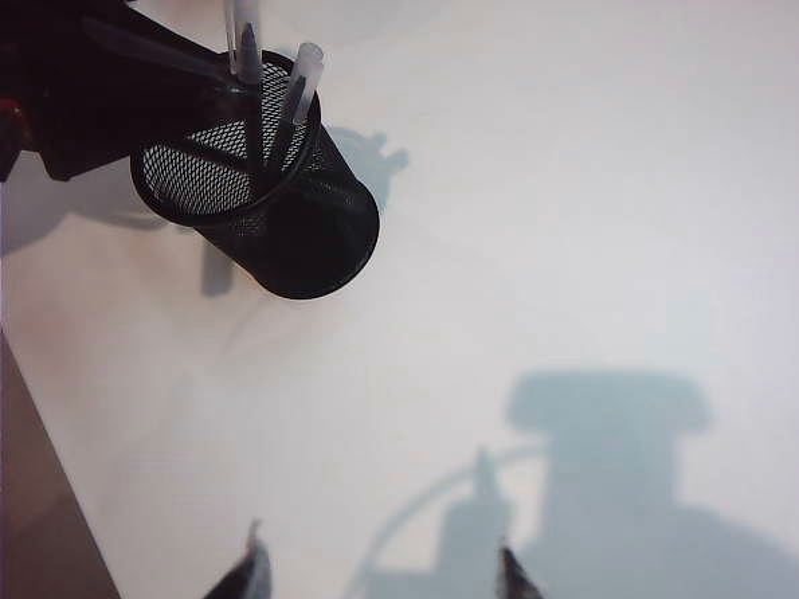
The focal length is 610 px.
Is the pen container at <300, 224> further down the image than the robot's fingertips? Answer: No
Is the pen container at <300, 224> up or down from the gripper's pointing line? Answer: Down
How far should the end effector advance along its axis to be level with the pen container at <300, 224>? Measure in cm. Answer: 19.8 cm
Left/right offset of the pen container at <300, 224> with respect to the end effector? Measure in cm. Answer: Left 5.8 cm
